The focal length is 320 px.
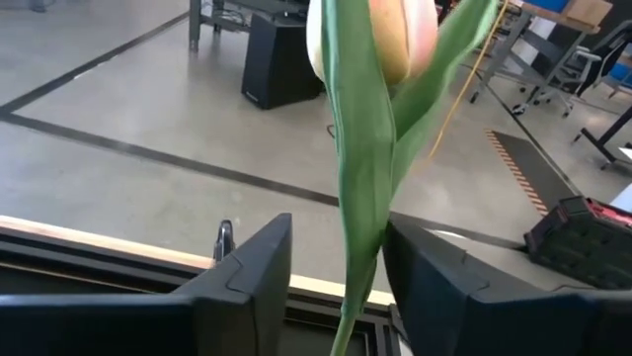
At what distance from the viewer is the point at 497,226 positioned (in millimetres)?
1832

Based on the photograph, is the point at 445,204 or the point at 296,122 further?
the point at 296,122

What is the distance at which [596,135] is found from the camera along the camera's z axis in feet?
11.357

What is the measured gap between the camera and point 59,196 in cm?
125.0

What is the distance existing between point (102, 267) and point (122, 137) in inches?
61.78

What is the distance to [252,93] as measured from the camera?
2.141m

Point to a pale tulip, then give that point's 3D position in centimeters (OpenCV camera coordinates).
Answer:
(396,40), at (2.0, -3.3, 7.8)

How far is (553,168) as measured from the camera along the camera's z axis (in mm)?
2615

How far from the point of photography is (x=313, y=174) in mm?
1765

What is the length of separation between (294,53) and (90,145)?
48.86 inches

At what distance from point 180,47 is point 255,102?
0.925 metres

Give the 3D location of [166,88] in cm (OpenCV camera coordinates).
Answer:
(-94.0, -55.2, 204.3)

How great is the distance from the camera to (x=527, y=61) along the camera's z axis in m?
3.573

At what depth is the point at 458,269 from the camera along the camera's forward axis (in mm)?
68

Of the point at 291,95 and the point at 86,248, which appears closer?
the point at 86,248

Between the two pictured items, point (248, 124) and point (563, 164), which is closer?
point (248, 124)

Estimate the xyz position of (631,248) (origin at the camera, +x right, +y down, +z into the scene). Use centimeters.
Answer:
(144.4, 33.5, 145.0)

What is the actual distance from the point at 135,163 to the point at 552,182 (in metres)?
2.809
